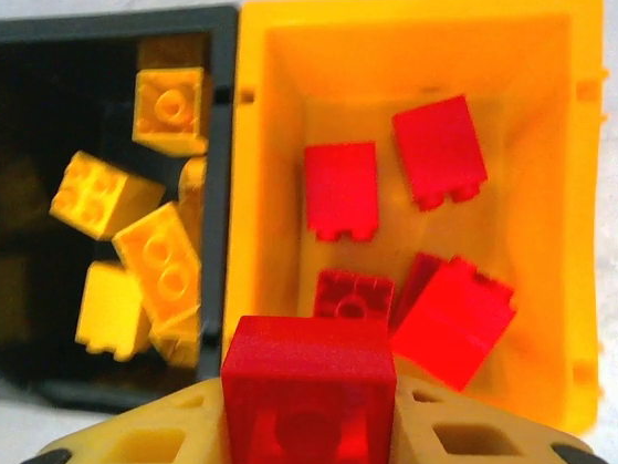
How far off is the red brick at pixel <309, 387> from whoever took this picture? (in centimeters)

7.4cm

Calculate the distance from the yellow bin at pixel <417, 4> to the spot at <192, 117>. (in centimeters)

10.9cm

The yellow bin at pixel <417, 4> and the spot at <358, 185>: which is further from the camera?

the spot at <358, 185>

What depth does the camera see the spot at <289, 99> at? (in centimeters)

19.1cm

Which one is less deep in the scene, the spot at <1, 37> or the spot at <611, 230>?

the spot at <1, 37>

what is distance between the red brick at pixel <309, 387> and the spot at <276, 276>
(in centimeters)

10.8cm

